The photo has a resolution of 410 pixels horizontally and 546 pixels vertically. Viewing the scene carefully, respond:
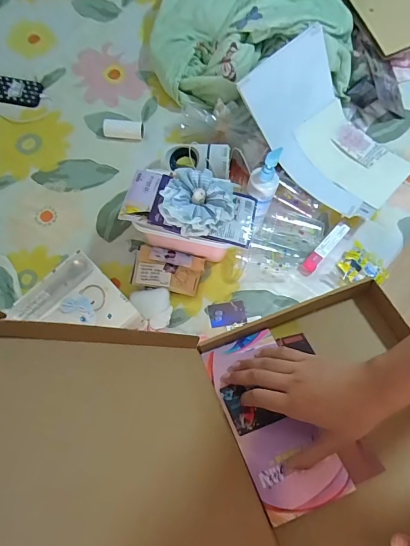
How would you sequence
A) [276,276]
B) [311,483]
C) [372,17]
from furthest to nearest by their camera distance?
[372,17] > [276,276] > [311,483]

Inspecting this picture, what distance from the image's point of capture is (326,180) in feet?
3.06

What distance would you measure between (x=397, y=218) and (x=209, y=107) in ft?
1.92

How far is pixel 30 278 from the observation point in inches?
34.02

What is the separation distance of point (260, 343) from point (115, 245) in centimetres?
54.2

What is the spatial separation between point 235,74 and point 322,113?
24.6 centimetres

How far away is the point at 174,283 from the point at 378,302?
1.538 feet

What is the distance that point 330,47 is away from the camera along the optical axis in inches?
38.24

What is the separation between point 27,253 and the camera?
873 mm

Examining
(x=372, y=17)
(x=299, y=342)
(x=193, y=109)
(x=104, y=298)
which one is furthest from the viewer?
(x=372, y=17)

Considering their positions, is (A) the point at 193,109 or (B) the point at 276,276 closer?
(B) the point at 276,276

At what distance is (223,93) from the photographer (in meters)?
0.99

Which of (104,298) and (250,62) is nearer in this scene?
(104,298)

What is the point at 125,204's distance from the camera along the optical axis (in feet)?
2.52

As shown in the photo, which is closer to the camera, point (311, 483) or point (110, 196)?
point (311, 483)

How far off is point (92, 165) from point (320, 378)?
83.0cm

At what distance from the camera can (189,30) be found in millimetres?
1085

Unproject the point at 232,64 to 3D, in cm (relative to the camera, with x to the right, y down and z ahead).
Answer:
(6.7, -51.1, 95.8)

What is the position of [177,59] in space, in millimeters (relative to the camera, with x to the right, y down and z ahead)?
(-73, -570, 1041)

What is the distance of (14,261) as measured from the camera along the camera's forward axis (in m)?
0.86

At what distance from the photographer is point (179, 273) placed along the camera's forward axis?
85.3 centimetres

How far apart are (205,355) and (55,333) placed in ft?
0.68

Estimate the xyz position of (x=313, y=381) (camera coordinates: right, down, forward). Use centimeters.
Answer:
(11.4, 11.5, 37.2)
